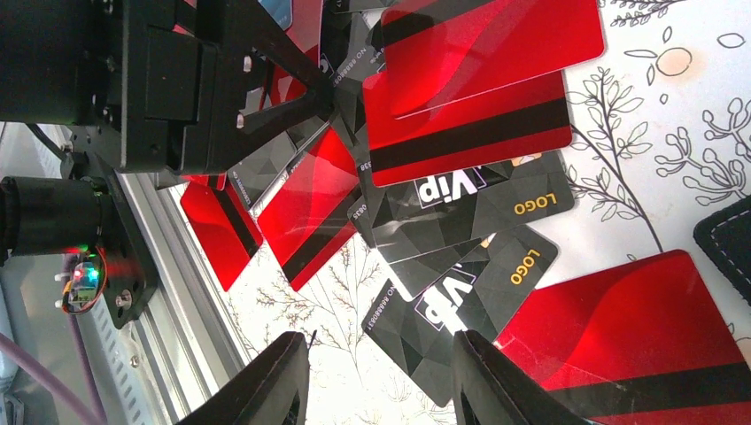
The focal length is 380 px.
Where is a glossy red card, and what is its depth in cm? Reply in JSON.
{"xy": [468, 46], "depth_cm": 15.8}
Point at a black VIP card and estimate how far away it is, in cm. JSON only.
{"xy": [473, 300], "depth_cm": 15.7}
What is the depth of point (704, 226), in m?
0.113
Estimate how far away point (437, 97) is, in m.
0.165
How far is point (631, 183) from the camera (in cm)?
12.7
